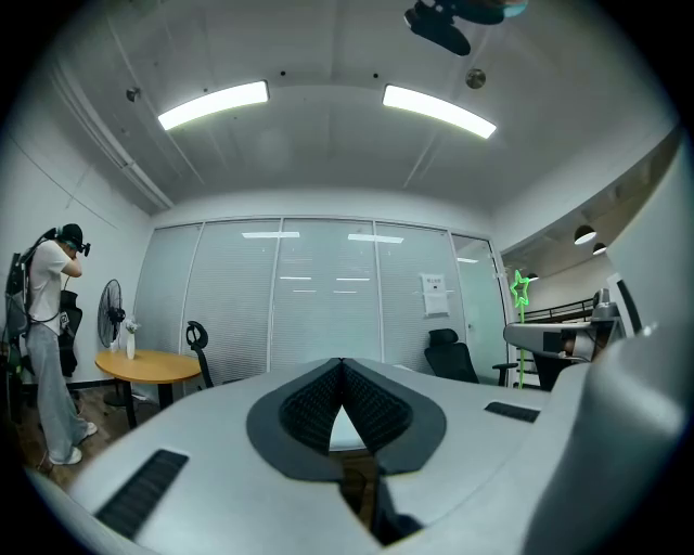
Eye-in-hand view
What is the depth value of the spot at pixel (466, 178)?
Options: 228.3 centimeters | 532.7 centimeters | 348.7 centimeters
228.3 centimeters
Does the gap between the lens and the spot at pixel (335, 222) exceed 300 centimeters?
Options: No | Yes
No
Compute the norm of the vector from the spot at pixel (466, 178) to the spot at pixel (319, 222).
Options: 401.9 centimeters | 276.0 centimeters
276.0 centimeters
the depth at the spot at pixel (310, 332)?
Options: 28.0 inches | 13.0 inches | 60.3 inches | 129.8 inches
60.3 inches
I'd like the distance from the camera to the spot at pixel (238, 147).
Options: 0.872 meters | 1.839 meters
1.839 meters
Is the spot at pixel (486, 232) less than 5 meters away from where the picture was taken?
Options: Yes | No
Yes
